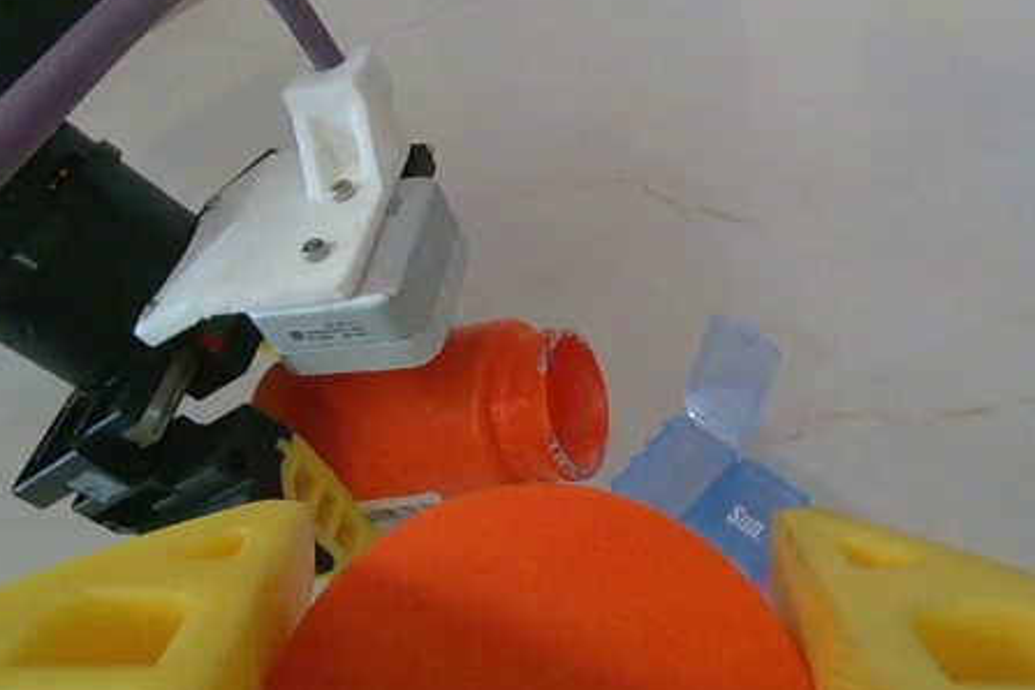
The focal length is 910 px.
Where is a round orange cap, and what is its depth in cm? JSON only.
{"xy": [538, 637], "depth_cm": 7.9}
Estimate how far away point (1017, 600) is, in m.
0.071
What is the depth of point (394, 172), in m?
0.216
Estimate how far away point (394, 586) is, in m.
0.082
